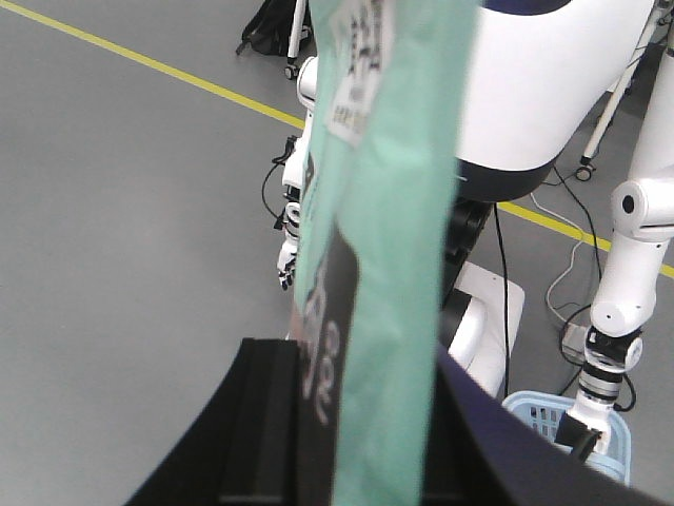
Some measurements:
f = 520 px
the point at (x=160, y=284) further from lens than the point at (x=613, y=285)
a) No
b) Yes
b
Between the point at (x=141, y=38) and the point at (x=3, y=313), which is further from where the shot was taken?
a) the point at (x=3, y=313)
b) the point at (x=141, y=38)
b
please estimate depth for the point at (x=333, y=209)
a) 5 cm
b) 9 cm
b
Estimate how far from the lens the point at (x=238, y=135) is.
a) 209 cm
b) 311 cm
a
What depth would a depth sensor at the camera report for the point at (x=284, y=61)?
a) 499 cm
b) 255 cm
b
